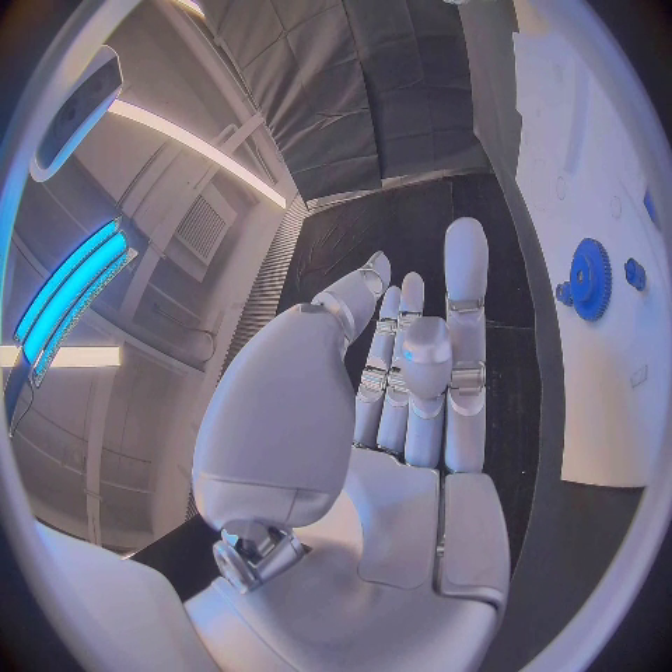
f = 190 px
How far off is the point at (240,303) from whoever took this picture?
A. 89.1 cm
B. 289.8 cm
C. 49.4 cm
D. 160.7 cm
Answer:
D
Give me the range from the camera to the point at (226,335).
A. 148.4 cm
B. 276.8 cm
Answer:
A
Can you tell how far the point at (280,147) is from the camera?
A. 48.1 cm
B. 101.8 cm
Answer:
B
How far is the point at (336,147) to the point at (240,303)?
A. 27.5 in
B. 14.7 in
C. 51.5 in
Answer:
C
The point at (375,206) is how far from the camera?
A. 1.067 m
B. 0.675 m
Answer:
A
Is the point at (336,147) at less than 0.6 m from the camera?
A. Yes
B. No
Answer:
B
